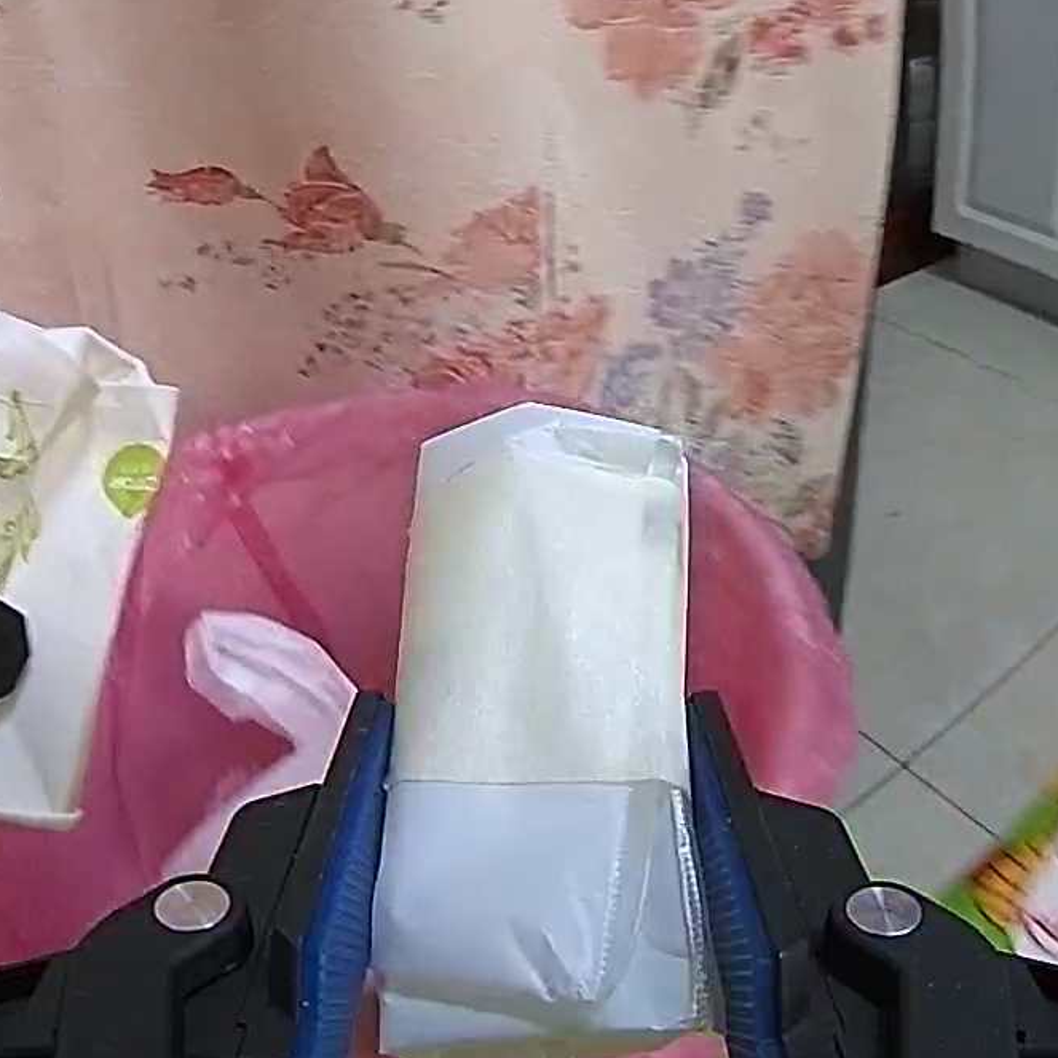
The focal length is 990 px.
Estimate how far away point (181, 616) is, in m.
0.320
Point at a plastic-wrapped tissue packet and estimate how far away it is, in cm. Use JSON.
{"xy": [540, 902], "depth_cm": 8.7}
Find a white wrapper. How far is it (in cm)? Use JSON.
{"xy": [43, 469], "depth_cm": 15.9}
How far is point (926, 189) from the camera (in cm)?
188.2
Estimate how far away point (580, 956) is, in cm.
8.4
